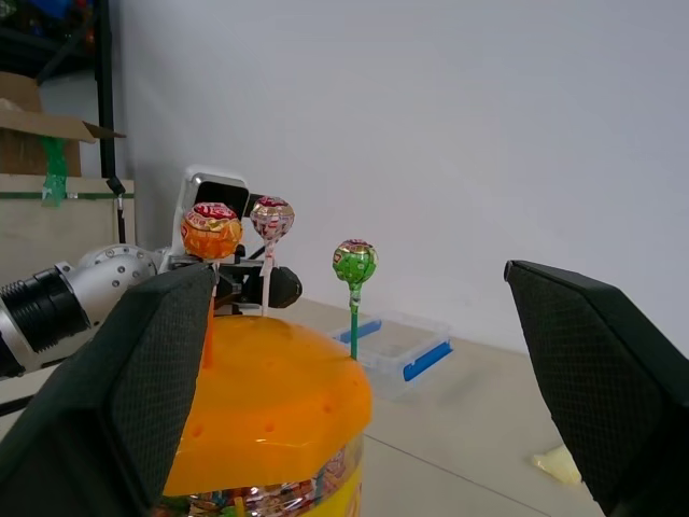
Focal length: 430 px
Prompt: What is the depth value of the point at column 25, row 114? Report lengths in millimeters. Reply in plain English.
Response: The camera sees the point at column 25, row 114 at a depth of 910mm.

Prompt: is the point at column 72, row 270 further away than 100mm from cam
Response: Yep

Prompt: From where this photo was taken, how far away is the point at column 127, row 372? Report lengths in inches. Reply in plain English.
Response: From the lens, the point at column 127, row 372 is about 2.3in away.

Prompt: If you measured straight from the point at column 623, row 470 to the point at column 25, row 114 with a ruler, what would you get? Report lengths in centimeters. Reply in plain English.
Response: In the real scene, the point at column 623, row 470 and the point at column 25, row 114 are separated by 116.5cm, point to point.

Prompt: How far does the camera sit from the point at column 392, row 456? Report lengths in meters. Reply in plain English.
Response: From where the picture was taken, the point at column 392, row 456 is about 0.401m away.

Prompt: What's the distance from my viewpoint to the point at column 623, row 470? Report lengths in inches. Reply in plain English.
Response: In camera coordinates, the point at column 623, row 470 has a depth of 2.5in.

